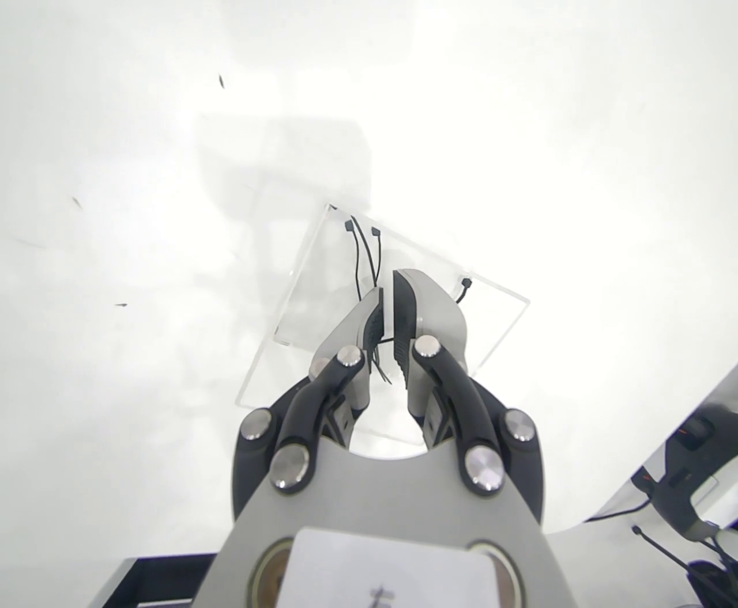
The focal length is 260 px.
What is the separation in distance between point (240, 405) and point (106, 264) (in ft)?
0.334

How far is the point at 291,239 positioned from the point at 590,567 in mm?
3474

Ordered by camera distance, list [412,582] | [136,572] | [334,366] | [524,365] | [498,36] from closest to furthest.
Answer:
[412,582]
[334,366]
[498,36]
[524,365]
[136,572]

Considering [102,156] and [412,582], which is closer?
[412,582]

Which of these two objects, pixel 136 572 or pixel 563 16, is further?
pixel 136 572

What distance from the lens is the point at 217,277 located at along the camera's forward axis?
127 mm

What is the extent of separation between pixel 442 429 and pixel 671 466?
7.147ft

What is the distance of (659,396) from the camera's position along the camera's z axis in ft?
0.746

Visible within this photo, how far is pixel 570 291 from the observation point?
165mm

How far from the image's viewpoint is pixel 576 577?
6.973 feet

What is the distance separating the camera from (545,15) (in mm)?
104

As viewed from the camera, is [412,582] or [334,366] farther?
[334,366]

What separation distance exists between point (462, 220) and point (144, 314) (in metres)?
0.168

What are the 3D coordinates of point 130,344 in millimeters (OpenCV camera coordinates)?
(-136, 31, 134)

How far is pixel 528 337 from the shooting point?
0.176 m

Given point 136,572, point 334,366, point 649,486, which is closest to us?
point 334,366

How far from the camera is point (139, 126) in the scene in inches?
3.90

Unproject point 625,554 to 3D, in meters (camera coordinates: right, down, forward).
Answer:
(1.909, 2.209, 2.074)

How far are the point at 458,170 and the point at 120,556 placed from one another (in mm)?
383

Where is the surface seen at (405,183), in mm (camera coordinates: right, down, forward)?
(7, -48, 123)

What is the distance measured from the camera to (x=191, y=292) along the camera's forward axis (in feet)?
0.420

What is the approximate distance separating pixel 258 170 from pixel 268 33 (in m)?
0.047

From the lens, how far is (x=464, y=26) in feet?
0.333
